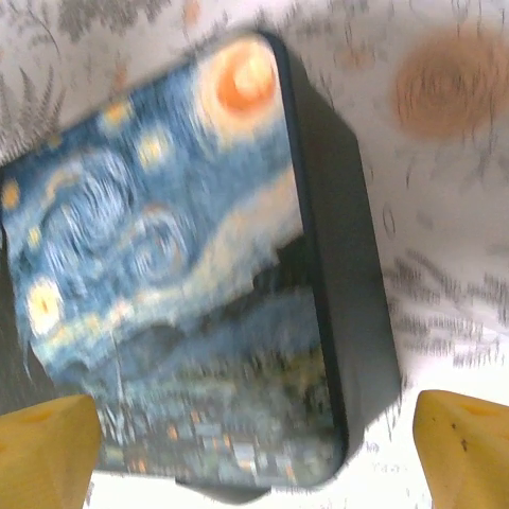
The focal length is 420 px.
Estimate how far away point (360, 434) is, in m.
0.107
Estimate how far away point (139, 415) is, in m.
0.128
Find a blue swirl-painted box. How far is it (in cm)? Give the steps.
Location: (143, 259)
Edge pixels: (108, 105), (167, 475)
Apparent size = √((167 − 108)² + (475 − 105)²) = 375 px
Physical size ≈ 12.4 cm
Distance = focal length × physical size ÷ apparent size = 420 × 12.4 ÷ 375 = 13.9 cm
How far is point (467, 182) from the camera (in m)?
0.154
